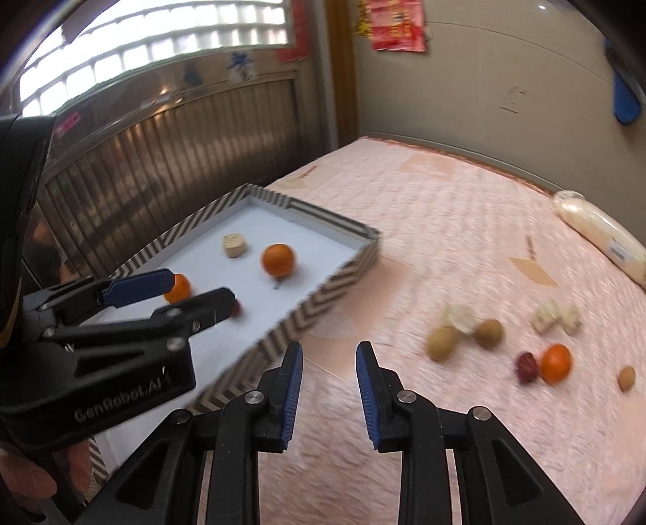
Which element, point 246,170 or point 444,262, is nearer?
point 444,262

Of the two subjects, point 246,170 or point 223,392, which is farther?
point 246,170

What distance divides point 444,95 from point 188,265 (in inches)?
29.00

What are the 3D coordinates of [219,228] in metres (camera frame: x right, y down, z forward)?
(-0.144, -0.080, 0.316)

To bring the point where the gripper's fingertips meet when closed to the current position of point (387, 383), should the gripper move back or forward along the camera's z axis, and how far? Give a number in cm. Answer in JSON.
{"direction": "back", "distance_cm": 4.0}

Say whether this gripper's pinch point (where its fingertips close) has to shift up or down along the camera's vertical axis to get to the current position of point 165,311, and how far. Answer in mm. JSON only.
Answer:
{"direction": "up", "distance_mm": 26}

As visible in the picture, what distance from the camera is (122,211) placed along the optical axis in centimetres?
30.9

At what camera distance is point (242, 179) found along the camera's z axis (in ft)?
1.676

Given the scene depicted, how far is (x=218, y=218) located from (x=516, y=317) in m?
0.381

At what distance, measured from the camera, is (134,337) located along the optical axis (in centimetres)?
7.2

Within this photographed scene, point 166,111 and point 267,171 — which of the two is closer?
point 166,111

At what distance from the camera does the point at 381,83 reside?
1.806 feet

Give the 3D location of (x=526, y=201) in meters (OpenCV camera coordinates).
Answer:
(0.378, -0.159, 0.331)

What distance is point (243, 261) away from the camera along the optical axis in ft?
0.870

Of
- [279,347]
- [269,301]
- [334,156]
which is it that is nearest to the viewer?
[279,347]

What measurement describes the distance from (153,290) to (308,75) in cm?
67.6

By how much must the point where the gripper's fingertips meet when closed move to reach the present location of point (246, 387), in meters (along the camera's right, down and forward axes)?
(-0.059, 0.038, 0.038)

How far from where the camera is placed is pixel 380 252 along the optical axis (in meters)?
0.257

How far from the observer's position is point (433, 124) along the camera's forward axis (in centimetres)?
55.9

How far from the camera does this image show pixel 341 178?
39.6 cm

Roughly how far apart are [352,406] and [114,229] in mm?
451

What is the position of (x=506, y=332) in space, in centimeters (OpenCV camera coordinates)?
(16.4, 4.1, 17.7)

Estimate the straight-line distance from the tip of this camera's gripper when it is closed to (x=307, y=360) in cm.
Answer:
5.8

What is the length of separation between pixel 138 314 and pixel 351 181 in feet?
1.193

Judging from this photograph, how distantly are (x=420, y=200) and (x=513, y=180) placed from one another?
0.301 meters

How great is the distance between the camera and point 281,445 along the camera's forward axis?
65mm

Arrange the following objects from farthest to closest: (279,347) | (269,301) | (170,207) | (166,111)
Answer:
(170,207), (166,111), (269,301), (279,347)
